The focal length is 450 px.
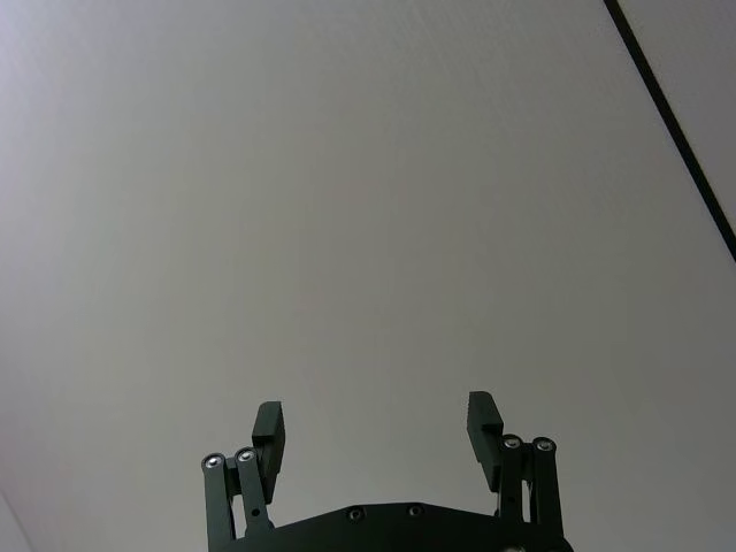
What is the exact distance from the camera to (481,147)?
22.2 cm

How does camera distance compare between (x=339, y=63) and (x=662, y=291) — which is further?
(x=339, y=63)

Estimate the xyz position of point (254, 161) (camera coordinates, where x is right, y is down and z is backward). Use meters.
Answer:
(-0.071, -0.074, -0.293)

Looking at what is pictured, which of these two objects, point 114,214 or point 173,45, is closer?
point 173,45

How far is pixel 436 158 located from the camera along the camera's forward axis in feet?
0.769

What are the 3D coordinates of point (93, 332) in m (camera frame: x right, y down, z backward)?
(-0.274, 0.057, -0.454)

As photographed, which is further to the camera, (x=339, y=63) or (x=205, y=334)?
(x=205, y=334)

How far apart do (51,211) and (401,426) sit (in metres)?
0.381

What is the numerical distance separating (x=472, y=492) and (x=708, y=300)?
0.177m

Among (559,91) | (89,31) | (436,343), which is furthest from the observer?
(89,31)

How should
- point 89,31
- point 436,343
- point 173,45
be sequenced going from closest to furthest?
point 436,343
point 173,45
point 89,31

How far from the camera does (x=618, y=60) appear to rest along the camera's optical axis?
18.4cm

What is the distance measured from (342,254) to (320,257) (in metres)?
0.017

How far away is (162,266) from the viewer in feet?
1.217

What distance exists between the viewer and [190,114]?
1.008 feet

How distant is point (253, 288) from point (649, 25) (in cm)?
26.7

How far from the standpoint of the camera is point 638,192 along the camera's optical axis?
7.65 inches

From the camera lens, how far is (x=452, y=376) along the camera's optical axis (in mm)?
269

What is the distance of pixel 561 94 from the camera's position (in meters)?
0.198

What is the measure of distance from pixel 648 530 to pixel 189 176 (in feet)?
1.168

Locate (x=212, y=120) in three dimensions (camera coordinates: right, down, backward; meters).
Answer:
(-0.101, -0.104, -0.299)

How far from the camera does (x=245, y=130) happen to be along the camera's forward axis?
28.9 centimetres

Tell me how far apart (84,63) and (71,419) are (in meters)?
0.414
